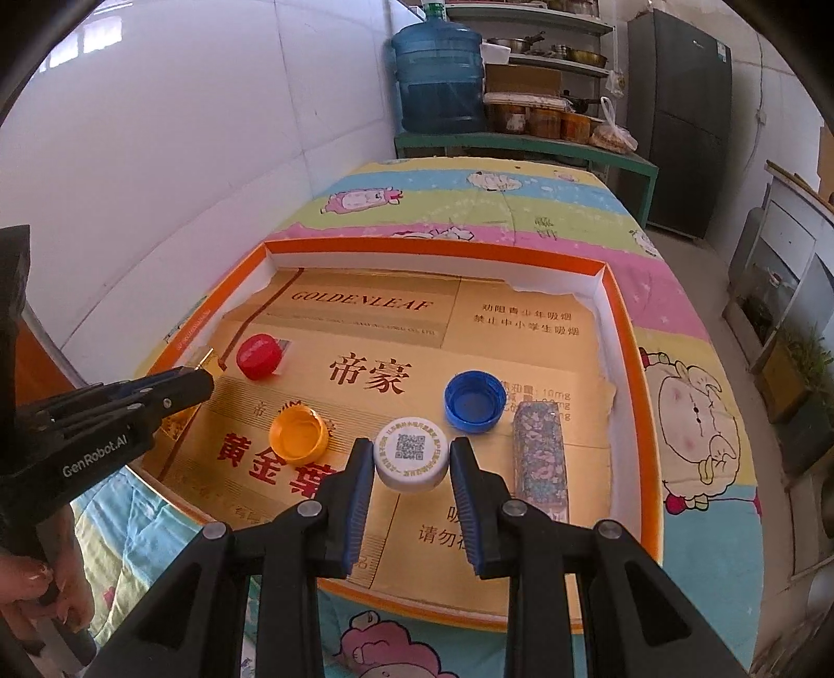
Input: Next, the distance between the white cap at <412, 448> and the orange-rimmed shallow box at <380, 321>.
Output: approximately 115 mm
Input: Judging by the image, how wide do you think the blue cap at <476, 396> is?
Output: approximately 30 mm
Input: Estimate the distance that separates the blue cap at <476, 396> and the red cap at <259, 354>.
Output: approximately 134 mm
